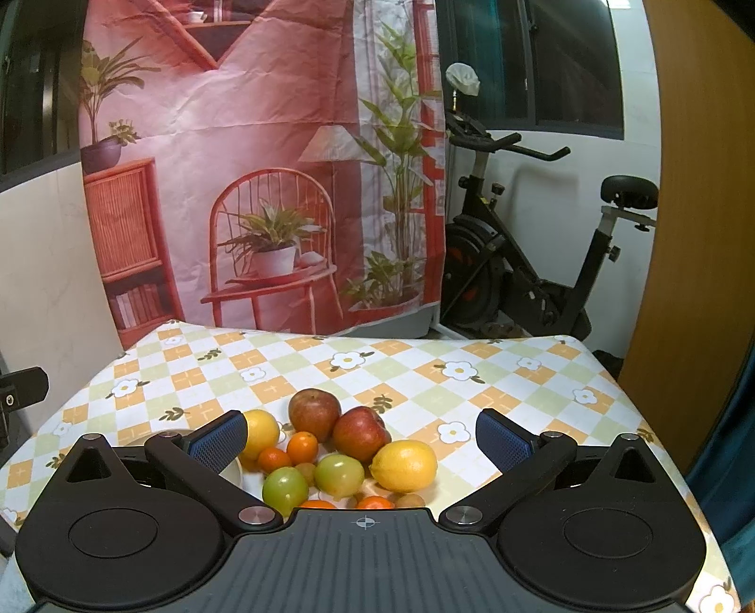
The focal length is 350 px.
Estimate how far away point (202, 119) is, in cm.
75.8
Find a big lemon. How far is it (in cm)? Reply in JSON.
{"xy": [405, 467], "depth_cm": 31.1}
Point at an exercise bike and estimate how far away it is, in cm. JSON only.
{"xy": [489, 275], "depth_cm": 135.6}
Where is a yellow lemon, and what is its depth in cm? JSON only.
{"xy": [263, 431], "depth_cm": 36.5}
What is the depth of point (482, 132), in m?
1.239
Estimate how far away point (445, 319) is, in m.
1.610
